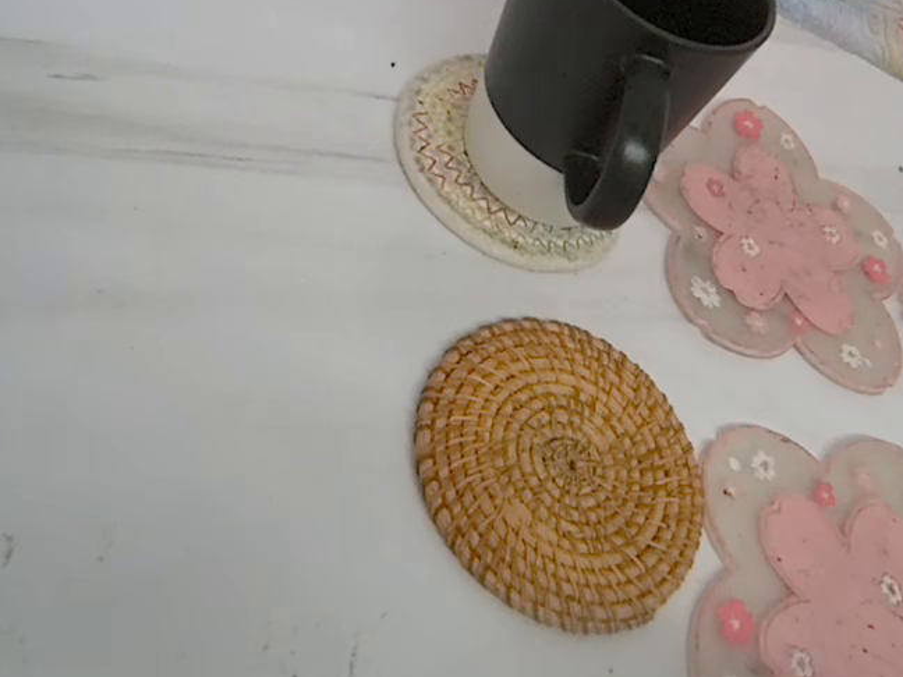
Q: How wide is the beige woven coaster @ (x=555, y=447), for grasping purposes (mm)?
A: 107
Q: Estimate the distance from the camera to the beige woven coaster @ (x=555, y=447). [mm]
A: 322
